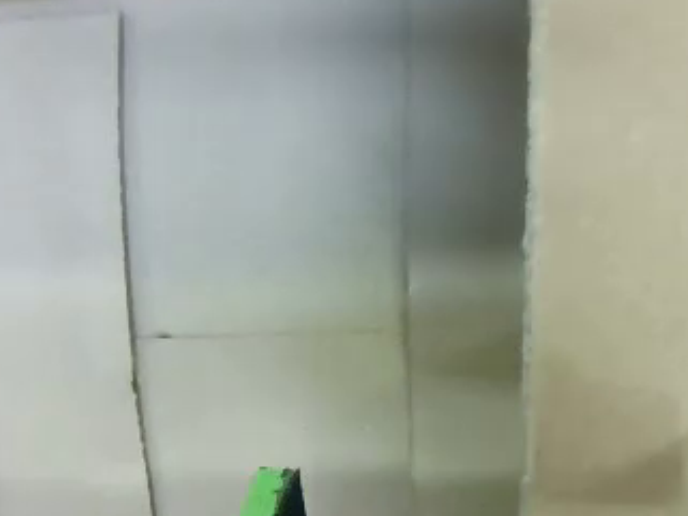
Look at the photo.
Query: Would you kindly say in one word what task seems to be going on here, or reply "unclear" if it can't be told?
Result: Unclear
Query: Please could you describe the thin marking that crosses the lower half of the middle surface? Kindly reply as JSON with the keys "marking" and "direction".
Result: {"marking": "thin dark line", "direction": "roughly horizontal"}
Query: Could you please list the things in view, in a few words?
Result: Pale panels, a beige panel, a green-and-black gripper tip
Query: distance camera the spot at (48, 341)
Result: 28.0cm
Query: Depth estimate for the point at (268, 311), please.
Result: 27.8cm
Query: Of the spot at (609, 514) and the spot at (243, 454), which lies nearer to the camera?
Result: the spot at (609, 514)
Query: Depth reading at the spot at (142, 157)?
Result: 26.8cm
